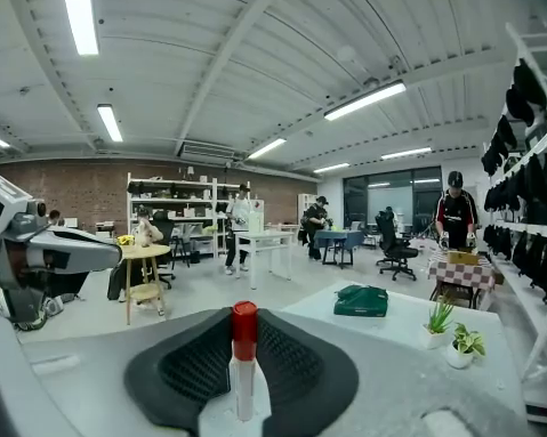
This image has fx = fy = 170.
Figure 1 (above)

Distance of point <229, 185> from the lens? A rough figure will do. 4.2 m.
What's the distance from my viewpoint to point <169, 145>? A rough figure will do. 3.5 m.
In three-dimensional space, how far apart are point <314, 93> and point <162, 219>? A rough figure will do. 3.0 m.
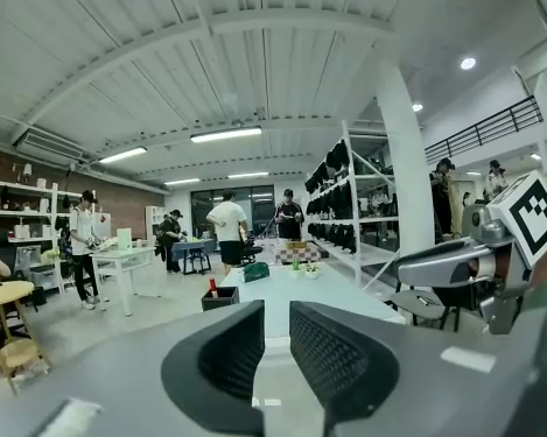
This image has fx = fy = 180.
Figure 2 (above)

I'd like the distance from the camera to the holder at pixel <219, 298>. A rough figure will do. 0.4 m.
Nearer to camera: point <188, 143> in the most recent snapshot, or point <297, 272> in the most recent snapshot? Point <297, 272> in the most recent snapshot.
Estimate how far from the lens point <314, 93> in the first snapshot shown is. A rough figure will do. 2.3 m.
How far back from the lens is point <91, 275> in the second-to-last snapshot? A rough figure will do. 1.9 m.
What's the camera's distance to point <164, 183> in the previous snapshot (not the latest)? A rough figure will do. 3.4 m.
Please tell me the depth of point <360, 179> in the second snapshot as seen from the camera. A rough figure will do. 1.5 m.
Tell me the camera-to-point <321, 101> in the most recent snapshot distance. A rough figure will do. 2.4 m.
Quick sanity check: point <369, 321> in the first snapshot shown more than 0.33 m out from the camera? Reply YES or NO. YES.
